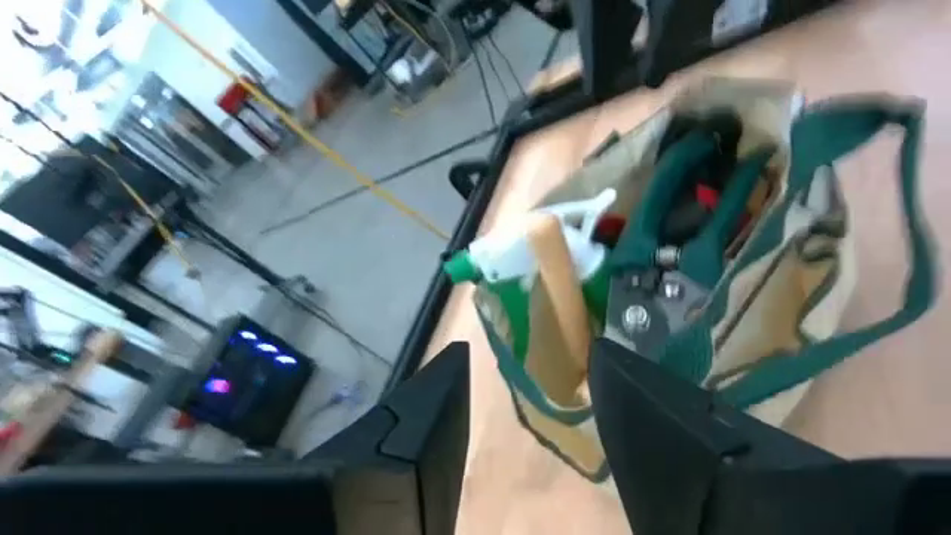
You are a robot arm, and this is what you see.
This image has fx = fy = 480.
Query: What's the camera depth reading for the green-white bottle at [507, 248], in mm? Just the number.
Result: 253
Query: Can you confirm the jaws are lined up with the green-white bottle at [507, 248] to within 8 millimeters? Answer yes or no.
Result: No.
